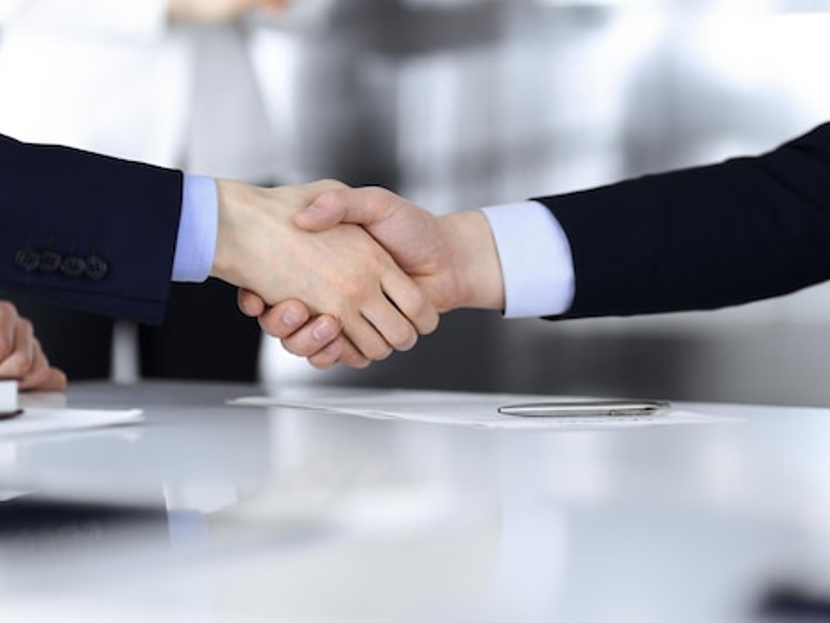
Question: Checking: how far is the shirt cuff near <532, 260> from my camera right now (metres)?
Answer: Approx. 1.528 metres

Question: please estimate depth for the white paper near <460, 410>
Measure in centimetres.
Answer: Approx. 138.0 centimetres

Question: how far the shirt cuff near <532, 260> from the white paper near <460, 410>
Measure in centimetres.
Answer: Approx. 18.4 centimetres

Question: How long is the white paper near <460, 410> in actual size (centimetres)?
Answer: Approx. 30.8 centimetres

